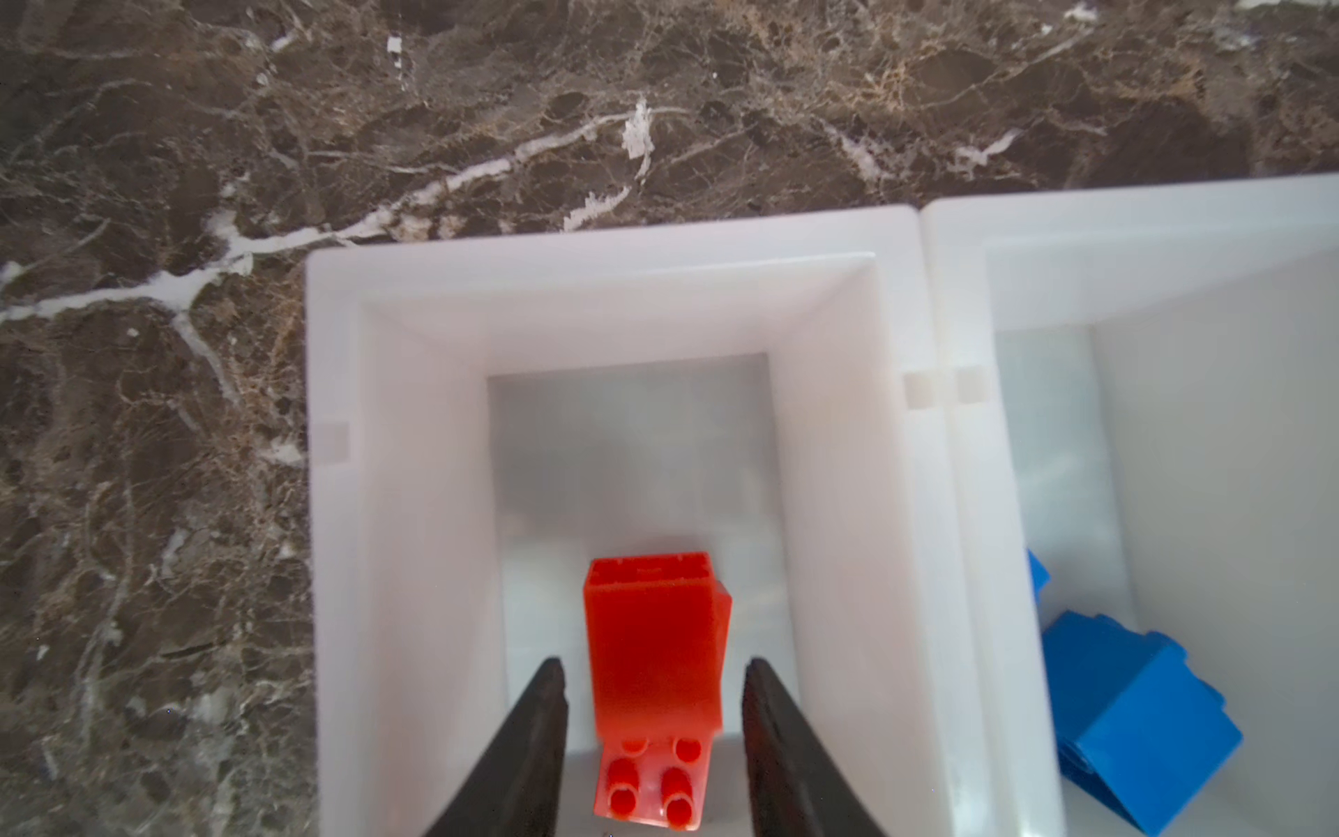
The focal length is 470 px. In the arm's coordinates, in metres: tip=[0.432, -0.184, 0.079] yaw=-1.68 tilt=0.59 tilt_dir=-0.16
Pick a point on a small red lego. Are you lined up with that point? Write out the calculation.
Small red lego: at (657, 600)
Going straight down, the gripper lands at: (643, 633)
Gap right in the image ≈ 0.004 m
Gap up in the image ≈ 0.008 m
Image right, in the arm's axes = (cos(yaw), sin(yaw)) = (cos(-1.68), sin(-1.68)) = (-0.109, -0.994)
Image up, in the arm's axes = (-sin(yaw), cos(yaw)) = (0.994, -0.109)
Move = gap right × image right + gap up × image up = 0.004 × (-0.109, -0.994) + 0.008 × (0.994, -0.109) = (0.008, -0.005) m
Target = tip + move = (0.432, -0.184) + (0.008, -0.005) = (0.440, -0.189) m
Distance to move = √(0.008² + (-0.005)²) = 0.009 m
Lined up (within 0.02 m)? 0.009 < 0.02, so yes
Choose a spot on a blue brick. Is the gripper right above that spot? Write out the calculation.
Blue brick: at (1146, 730)
Going straight down, the gripper lands at: (643, 633)
Gap right in the image ≈ 0.139 m
Gap up in the image ≈ -0.026 m
Image right, in the arm's axes = (cos(yaw), sin(yaw)) = (cos(-1.68), sin(-1.68)) = (-0.109, -0.994)
Image up, in the arm's axes = (-sin(yaw), cos(yaw)) = (0.994, -0.109)
Move = gap right × image right + gap up × image up = 0.139 × (-0.109, -0.994) + (-0.026) × (0.994, -0.109) = (-0.041, -0.135) m
Target = tip + move = (0.432, -0.184) + (-0.041, -0.135) = (0.391, -0.319) m
Distance to move = √((-0.041)² + (-0.135)²) = 0.141 m
Lined up (within 0.02 m)? 0.141 ≥ 0.02, so no
